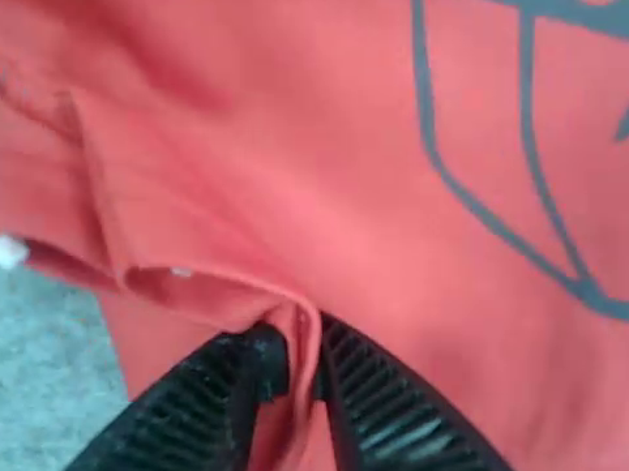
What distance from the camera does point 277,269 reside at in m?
0.12

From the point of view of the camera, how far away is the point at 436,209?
125mm

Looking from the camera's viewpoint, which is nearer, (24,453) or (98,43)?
(98,43)

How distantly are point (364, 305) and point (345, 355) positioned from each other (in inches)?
0.72

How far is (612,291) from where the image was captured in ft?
0.42

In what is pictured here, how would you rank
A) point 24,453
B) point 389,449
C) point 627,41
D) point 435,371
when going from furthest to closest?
point 24,453, point 435,371, point 627,41, point 389,449

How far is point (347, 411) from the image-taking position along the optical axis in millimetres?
98

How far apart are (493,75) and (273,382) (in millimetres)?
75

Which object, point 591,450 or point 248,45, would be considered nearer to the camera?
point 248,45

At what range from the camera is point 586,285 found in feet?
0.42

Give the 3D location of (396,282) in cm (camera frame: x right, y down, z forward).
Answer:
(1.8, 1.0, 13.1)

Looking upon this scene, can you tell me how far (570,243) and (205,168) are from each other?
7.9 cm

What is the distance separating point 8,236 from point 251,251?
0.05m

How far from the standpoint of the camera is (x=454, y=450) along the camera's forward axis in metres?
0.09

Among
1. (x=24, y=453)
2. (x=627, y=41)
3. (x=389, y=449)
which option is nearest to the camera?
(x=389, y=449)

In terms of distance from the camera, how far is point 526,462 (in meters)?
0.14

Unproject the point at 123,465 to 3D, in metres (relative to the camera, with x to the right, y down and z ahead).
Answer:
(-0.028, 0.033, 0.086)

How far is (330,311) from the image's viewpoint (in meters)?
0.13

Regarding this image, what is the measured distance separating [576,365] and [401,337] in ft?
0.13

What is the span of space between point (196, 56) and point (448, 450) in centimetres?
8.3

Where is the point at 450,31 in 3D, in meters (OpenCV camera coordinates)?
(0.026, -0.038, 0.112)

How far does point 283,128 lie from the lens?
0.12m
